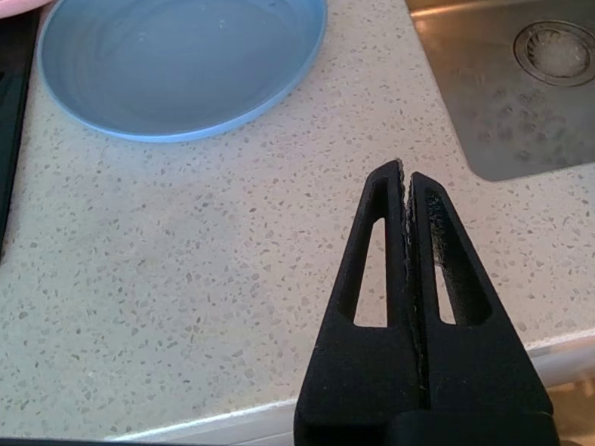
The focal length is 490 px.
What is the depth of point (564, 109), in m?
0.616
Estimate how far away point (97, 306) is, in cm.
28.9
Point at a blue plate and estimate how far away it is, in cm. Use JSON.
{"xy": [182, 37], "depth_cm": 38.0}
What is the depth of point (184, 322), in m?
0.280
